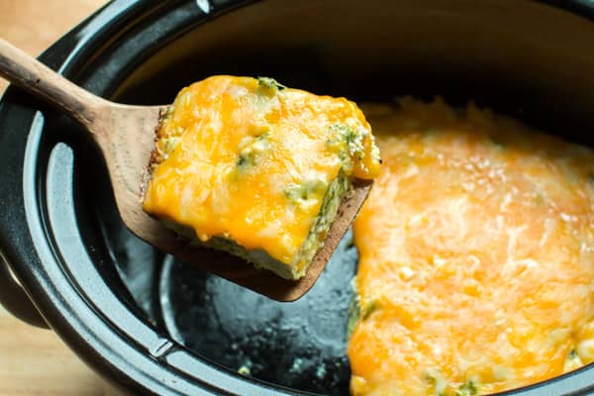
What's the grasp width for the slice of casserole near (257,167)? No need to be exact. I'd put it at 3 in.
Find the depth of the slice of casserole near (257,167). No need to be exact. That's 18 in.
